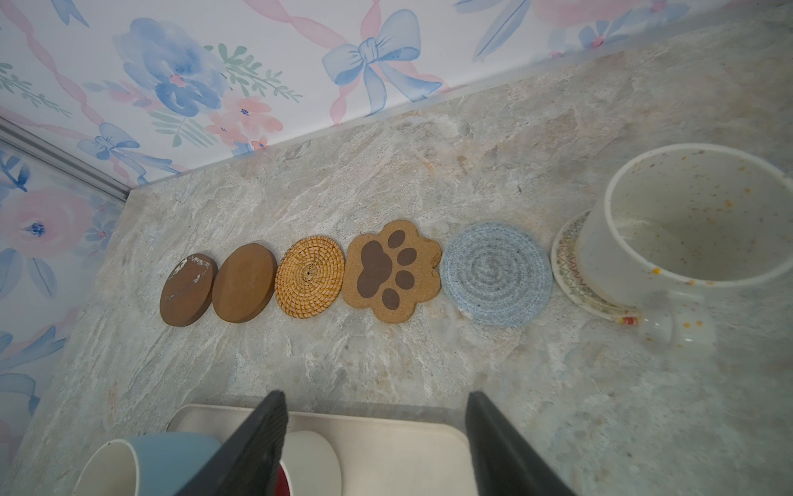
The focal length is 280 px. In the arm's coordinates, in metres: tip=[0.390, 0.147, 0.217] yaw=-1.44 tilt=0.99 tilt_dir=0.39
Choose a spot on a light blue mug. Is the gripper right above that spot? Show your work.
Light blue mug: at (144, 466)
Where the gripper would land: (449, 401)
Error right in the image ~ -0.249 m
Error up in the image ~ -0.045 m
Image right, in the arm's axes = (cos(yaw), sin(yaw)) = (cos(-1.44), sin(-1.44)) = (0.130, -0.991)
Image up, in the arm's axes = (-sin(yaw), cos(yaw)) = (0.991, 0.130)
Move = error right * image right + error up * image up = -0.249 * (0.130, -0.991) + (-0.045) * (0.991, 0.130) = (-0.077, 0.241) m
Goal = tip + move = (0.390, 0.147) + (-0.077, 0.241) = (0.313, 0.388) m
Length of the move = sqrt((-0.077)**2 + 0.241**2) = 0.253 m
Lined up (within 0.02 m)? 0.253 >= 0.02, so no
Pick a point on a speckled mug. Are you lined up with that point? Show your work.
Speckled mug: at (687, 231)
Where the gripper would land: (449, 401)
Error right in the image ~ 0.207 m
Error up in the image ~ 0.114 m
Image right, in the arm's axes = (cos(yaw), sin(yaw)) = (cos(-1.44), sin(-1.44)) = (0.130, -0.991)
Image up, in the arm's axes = (-sin(yaw), cos(yaw)) = (0.991, 0.130)
Move = error right * image right + error up * image up = 0.207 * (0.130, -0.991) + 0.114 * (0.991, 0.130) = (0.140, -0.190) m
Goal = tip + move = (0.390, 0.147) + (0.140, -0.190) = (0.530, -0.043) m
Length of the move = sqrt(0.140**2 + (-0.190)**2) = 0.236 m
Lined up (within 0.02 m)? 0.236 >= 0.02, so no
